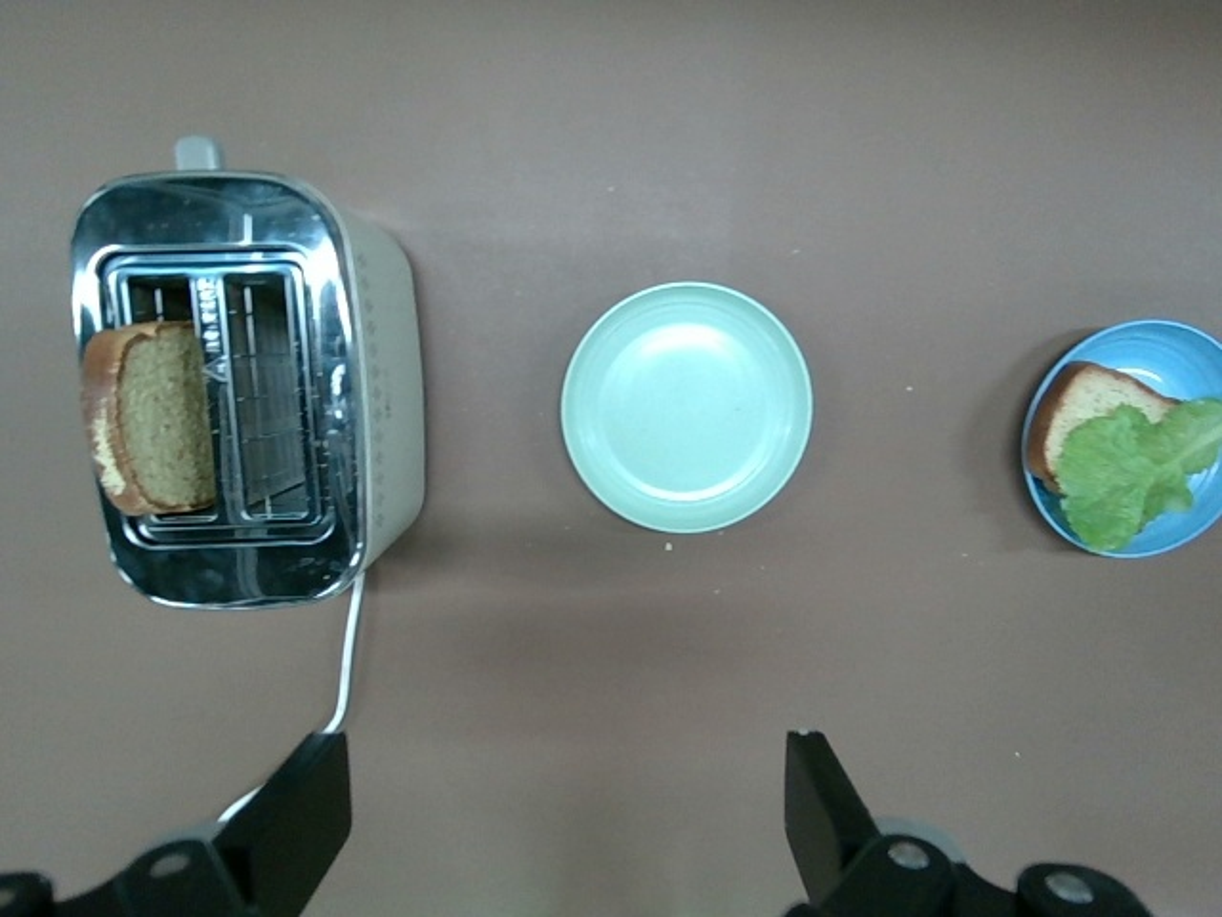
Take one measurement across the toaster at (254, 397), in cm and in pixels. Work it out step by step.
Physical size ≈ 24.4 cm
Edge pixels: (229, 170), (277, 604)
Size in the image = sqrt((277 - 229)^2 + (604 - 170)^2) = 437 px
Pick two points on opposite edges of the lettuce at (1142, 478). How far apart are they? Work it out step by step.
Physical size ≈ 9.6 cm
Edge pixels: (1136, 408), (1146, 524)
Size in the image = sqrt((1146 - 1136)^2 + (524 - 408)^2) = 116 px
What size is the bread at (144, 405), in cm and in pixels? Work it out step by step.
Physical size ≈ 10.0 cm
Edge pixels: (136, 325), (157, 513)
Size in the image = sqrt((157 - 136)^2 + (513 - 325)^2) = 189 px
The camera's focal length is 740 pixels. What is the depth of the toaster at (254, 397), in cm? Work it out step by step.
Depth = focal length * physical size / size in the image = 740 * 24.4 / 437 = 41.3 cm
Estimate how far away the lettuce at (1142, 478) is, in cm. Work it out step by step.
Depth = focal length * physical size / size in the image = 740 * 9.6 / 116 = 61.2 cm
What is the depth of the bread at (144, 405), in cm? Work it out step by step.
Depth = focal length * physical size / size in the image = 740 * 10.0 / 189 = 39.2 cm
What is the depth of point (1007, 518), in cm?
63.5
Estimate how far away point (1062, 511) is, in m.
0.60
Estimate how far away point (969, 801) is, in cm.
67.4
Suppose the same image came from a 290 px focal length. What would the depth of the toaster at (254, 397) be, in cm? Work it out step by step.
Depth = focal length * physical size / size in the image = 290 * 24.4 / 437 = 16.2 cm
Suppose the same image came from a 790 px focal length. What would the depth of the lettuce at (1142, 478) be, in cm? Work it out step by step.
Depth = focal length * physical size / size in the image = 790 * 9.6 / 116 = 65.4 cm
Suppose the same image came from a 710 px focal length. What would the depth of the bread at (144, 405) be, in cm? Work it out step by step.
Depth = focal length * physical size / size in the image = 710 * 10.0 / 189 = 37.6 cm
